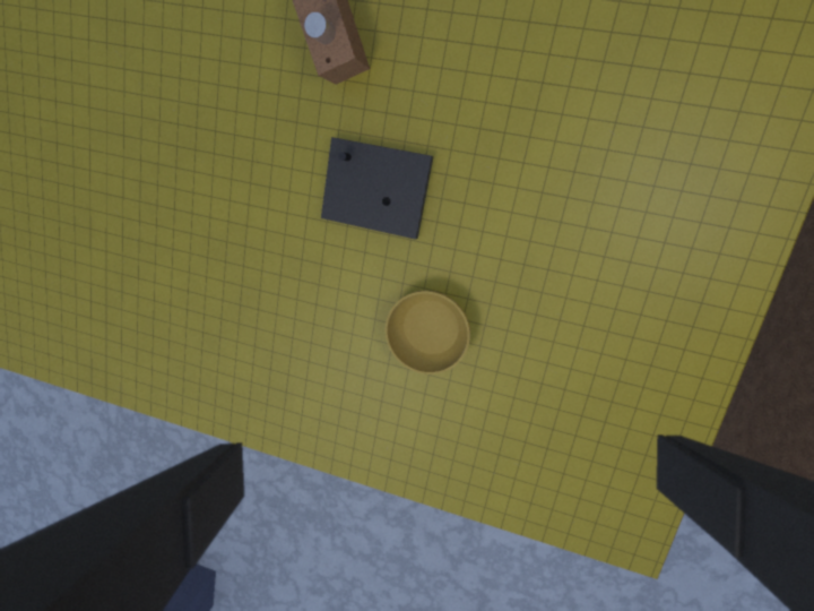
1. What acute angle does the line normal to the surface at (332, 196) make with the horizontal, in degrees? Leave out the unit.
90
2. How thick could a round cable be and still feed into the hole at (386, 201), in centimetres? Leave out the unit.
1
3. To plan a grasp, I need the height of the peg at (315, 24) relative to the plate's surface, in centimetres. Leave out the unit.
2
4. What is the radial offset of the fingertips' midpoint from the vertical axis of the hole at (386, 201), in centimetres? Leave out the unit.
13
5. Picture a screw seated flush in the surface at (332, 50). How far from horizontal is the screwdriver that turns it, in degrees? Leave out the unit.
89
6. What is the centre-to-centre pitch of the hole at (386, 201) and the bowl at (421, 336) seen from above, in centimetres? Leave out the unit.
13
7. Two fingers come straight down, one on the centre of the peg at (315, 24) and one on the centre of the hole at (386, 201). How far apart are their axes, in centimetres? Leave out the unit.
15
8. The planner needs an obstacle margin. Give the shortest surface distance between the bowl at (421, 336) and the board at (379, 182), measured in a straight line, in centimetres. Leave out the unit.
5
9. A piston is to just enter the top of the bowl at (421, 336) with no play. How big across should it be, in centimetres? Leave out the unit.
8
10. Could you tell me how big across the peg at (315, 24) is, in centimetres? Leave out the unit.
2
